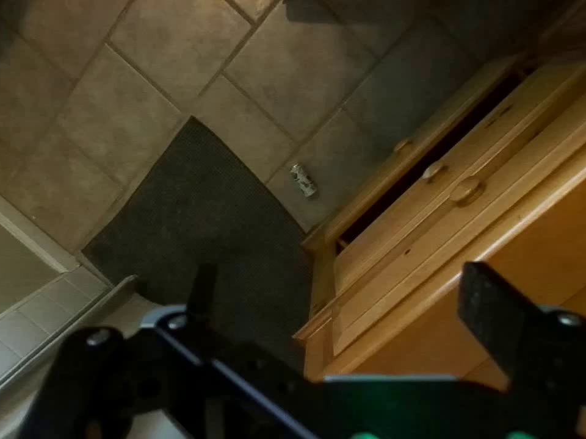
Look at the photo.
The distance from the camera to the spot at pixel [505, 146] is 64.2 cm.
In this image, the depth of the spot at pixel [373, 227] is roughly 87.0 cm.
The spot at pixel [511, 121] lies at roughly 71.6 cm from the camera.
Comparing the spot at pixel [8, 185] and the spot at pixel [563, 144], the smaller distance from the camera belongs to the spot at pixel [563, 144].
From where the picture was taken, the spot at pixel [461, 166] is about 73.1 cm away.
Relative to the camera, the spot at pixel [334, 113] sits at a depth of 122.4 cm.
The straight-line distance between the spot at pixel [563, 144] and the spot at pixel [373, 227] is 41.4 cm.
